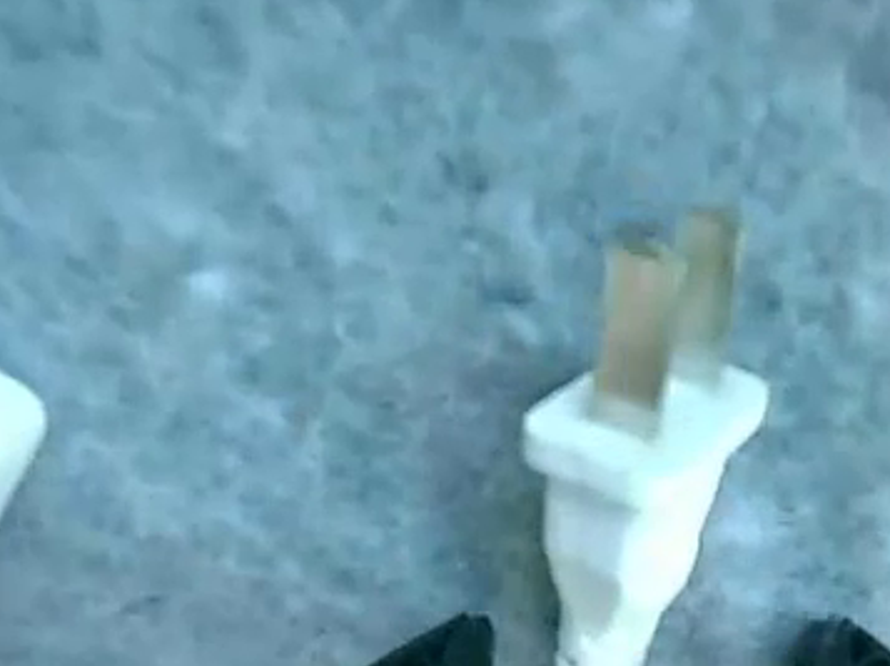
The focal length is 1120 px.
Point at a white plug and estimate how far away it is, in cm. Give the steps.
Position in the image: (634, 445)
Edges: (525, 425), (708, 510)
Apparent size = sqrt((708 - 525)^2 + (510 - 425)^2) = 202 px
Actual size: about 1.8 cm
Distance from the camera = focal length * actual size / apparent size = 1120 * 1.8 / 202 = 10.0 cm
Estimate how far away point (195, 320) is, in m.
0.105
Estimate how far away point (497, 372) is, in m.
0.107
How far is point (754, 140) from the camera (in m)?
0.097
